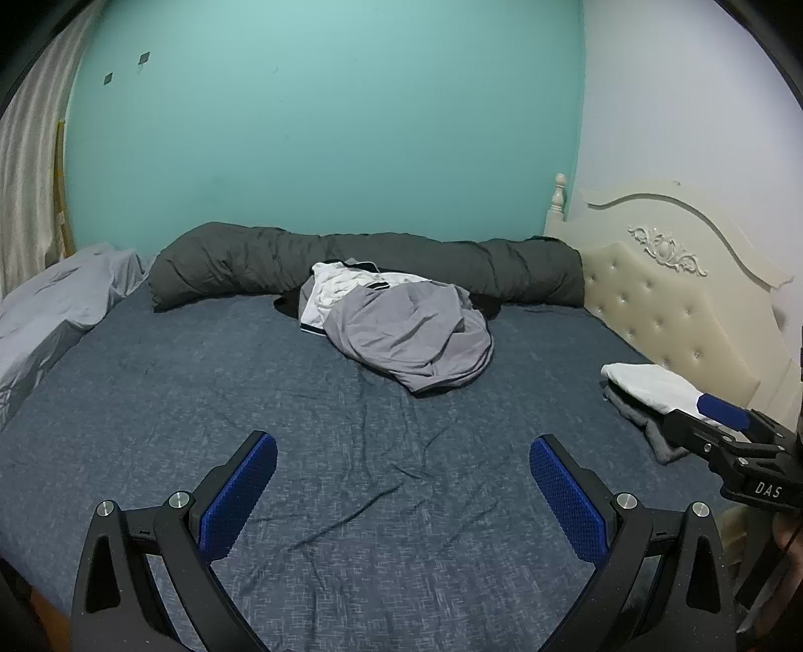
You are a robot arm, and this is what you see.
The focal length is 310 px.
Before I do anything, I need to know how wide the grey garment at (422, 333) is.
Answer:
My estimate is 41.9 cm.
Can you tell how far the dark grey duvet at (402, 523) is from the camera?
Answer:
Somewhere near 42.1 cm.
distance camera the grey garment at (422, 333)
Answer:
Roughly 80.9 cm from the viewpoint.
